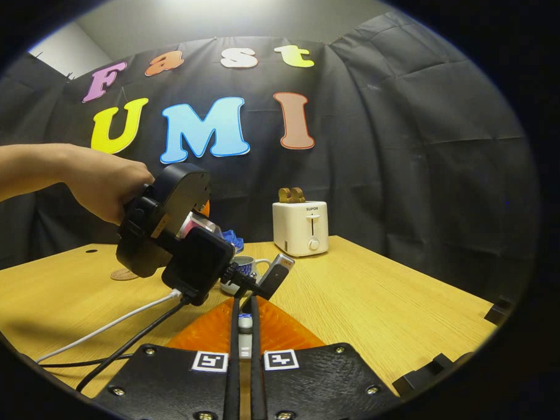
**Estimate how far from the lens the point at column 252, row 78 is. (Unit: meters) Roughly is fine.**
0.71 meters

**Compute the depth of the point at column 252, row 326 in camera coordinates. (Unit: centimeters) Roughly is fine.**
9 centimeters

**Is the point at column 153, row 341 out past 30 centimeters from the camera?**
no

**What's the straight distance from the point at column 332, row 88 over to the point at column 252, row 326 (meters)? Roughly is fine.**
1.05 meters

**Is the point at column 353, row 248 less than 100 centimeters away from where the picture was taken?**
yes

